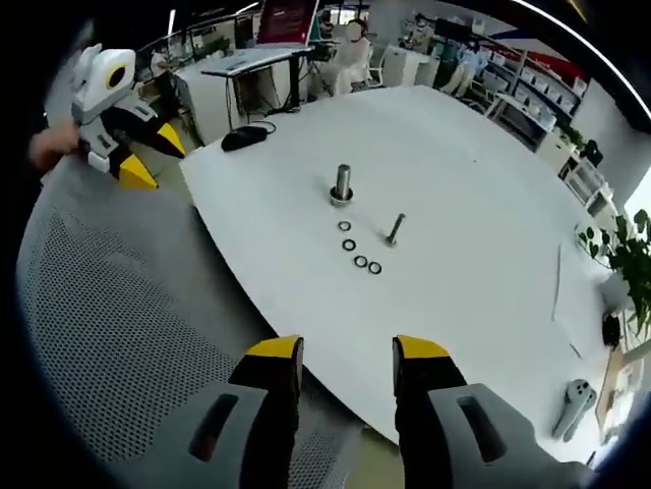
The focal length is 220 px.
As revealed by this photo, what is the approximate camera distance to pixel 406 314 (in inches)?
9.83

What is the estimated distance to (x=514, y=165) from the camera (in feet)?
1.66

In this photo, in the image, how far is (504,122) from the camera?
3.06 metres

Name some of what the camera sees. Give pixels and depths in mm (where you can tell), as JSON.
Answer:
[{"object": "white controller", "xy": [569, 409]}, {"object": "thick threaded stud", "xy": [342, 185], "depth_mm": 306}, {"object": "black mouse", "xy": [244, 138], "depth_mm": 412}, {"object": "thinner stud", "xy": [395, 229], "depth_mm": 276}, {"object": "white table", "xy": [477, 204], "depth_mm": 370}]

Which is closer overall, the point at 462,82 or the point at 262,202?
the point at 262,202

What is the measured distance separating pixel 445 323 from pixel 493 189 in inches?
14.62

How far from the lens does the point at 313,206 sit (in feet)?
1.09

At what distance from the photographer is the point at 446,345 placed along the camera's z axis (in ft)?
0.74

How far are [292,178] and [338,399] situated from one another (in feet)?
1.14

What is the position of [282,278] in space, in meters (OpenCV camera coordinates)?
(-0.071, 0.043, 0.267)

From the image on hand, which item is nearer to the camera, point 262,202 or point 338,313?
point 338,313

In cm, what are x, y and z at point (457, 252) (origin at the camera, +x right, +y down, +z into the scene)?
(18.9, 1.1, 30.4)

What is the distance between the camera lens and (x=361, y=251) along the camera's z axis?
11.61 inches

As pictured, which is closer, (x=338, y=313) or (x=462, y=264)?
(x=338, y=313)

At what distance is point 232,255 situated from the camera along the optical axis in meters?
0.28

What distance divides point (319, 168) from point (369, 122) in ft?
0.82

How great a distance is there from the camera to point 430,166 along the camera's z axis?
41.9 cm

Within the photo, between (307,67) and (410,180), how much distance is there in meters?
2.55
